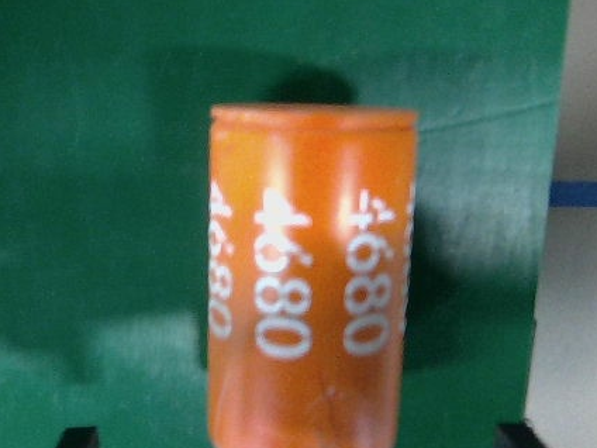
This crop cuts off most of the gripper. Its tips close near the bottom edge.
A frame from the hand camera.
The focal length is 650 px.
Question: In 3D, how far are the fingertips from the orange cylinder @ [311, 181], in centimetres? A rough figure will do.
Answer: 7 cm away.

